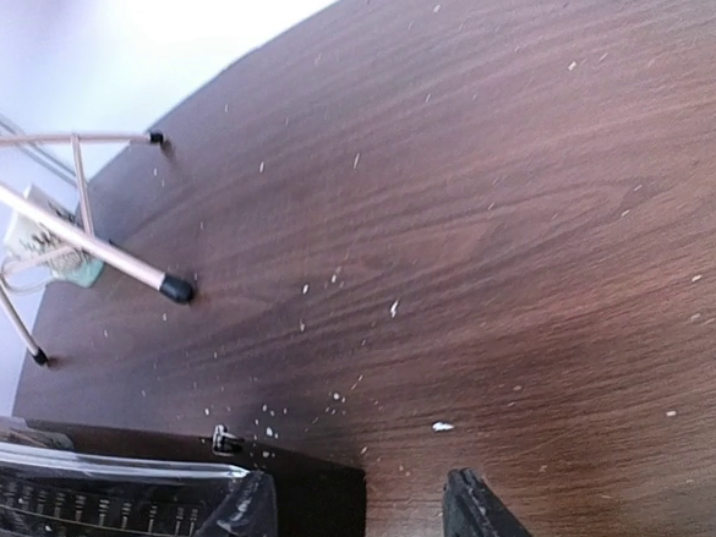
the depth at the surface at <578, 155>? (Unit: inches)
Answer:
7.8
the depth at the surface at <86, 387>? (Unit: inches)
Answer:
14.7
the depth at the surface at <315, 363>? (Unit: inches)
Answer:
9.1
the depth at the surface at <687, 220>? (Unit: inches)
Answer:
6.0
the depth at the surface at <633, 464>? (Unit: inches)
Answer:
5.0
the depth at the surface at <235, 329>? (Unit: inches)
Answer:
11.0
